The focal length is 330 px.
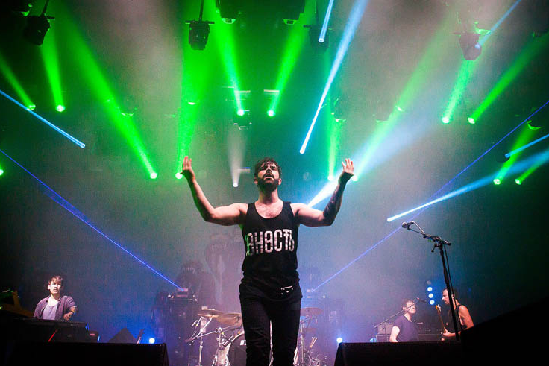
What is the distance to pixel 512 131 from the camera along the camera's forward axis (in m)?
9.15

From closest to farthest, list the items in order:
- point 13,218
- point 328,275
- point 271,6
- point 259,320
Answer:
point 259,320 < point 271,6 < point 13,218 < point 328,275

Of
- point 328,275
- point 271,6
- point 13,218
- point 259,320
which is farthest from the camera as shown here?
point 328,275

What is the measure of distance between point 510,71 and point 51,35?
1023 cm

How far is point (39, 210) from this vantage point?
9.98 meters

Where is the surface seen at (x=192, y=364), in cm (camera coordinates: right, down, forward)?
(-201, 448, 811)

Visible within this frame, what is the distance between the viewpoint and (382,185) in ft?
39.5

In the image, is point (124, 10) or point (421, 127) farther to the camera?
point (421, 127)

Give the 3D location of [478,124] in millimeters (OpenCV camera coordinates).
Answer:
(5726, -1655, 9543)

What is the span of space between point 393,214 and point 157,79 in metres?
9.04

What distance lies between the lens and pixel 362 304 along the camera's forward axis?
11479 mm

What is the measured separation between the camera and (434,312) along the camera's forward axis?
9.22 meters

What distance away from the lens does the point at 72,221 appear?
10.4 meters

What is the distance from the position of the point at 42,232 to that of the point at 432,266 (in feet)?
41.4

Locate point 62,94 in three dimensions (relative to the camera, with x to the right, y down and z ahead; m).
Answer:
(-5.40, -2.26, 8.36)

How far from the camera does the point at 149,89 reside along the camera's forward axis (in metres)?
8.60

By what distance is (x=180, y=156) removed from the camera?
11.0 meters

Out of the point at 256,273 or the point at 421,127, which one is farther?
the point at 421,127

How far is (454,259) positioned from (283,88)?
25.2 feet

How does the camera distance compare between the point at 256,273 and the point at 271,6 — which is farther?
the point at 271,6

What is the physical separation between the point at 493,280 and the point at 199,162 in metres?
9.74

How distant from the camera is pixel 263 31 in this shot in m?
6.89

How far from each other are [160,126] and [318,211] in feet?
26.7
